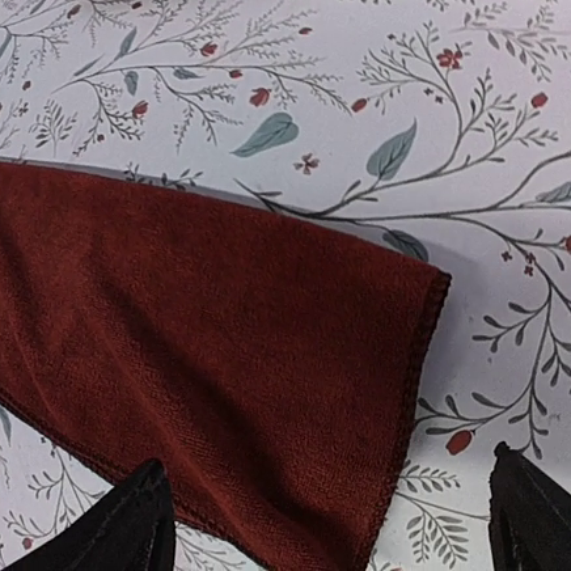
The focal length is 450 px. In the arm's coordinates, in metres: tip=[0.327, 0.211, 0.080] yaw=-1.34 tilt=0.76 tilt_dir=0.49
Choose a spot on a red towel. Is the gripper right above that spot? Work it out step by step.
Red towel: at (240, 345)
Spot straight below the gripper: (373, 442)
Offset right in the image ~ -0.052 m
Offset up in the image ~ 0.039 m
Image right, in the arm's axes = (cos(yaw), sin(yaw)) = (cos(-1.34), sin(-1.34)) = (0.229, -0.973)
Image up, in the arm's axes = (-sin(yaw), cos(yaw)) = (0.973, 0.229)
Move = offset right * image right + offset up * image up = -0.052 * (0.229, -0.973) + 0.039 * (0.973, 0.229) = (0.026, 0.060) m
Goal = tip + move = (0.327, 0.211) + (0.026, 0.060) = (0.353, 0.271) m
Length of the move = sqrt(0.026**2 + 0.060**2) = 0.065 m
Lined up (within 0.02 m)? 0.065 >= 0.02, so no
